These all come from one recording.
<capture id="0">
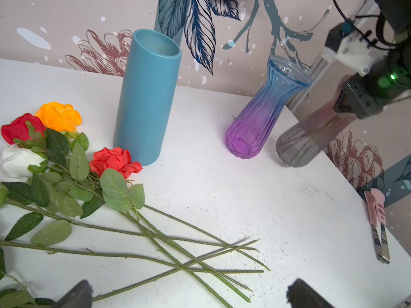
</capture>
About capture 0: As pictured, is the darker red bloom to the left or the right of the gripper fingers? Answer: left
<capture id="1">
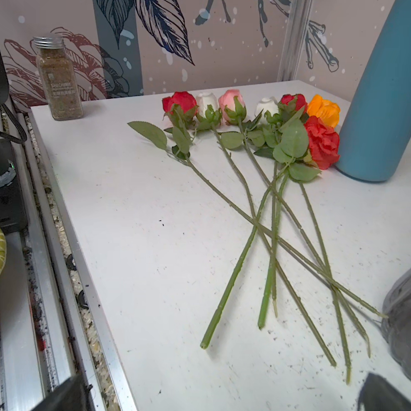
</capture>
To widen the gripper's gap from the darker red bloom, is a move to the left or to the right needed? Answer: left
